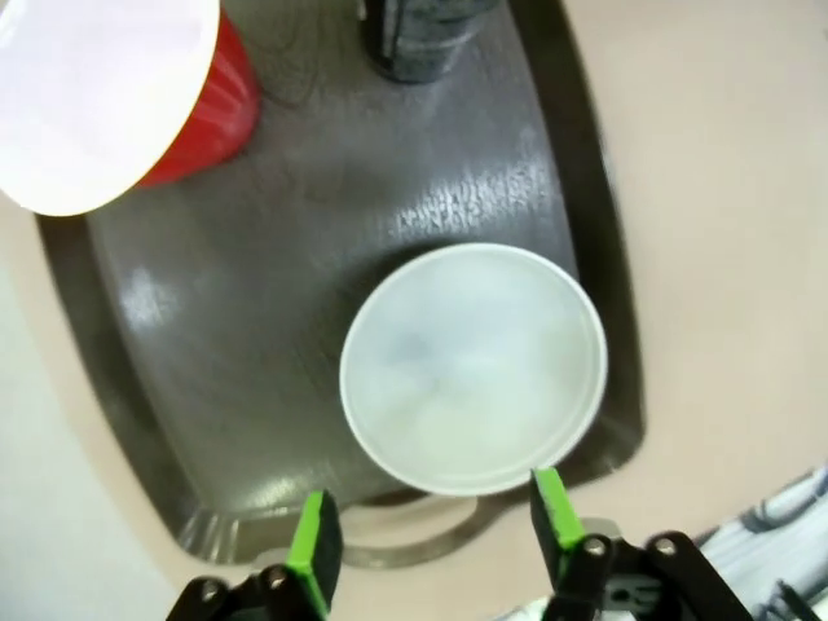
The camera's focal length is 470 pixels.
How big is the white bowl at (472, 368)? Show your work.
Real span ≈ 11.3 cm
Opposite edges: (340, 369), (606, 369)
Span in pixels = 606 − 340 = 266 px
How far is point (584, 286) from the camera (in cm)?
23.4
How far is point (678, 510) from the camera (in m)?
0.283
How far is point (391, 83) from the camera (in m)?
0.205
